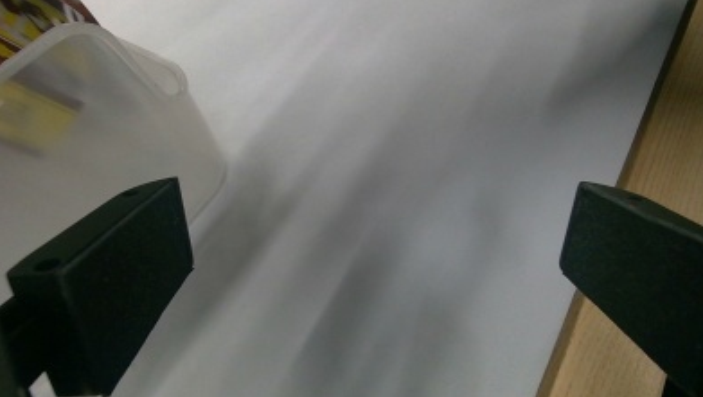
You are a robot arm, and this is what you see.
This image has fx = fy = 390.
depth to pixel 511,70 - 18.7 cm.
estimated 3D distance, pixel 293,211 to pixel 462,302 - 7.8 cm.
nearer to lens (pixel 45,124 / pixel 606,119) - Pixel 45,124.
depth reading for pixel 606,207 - 8.2 cm.
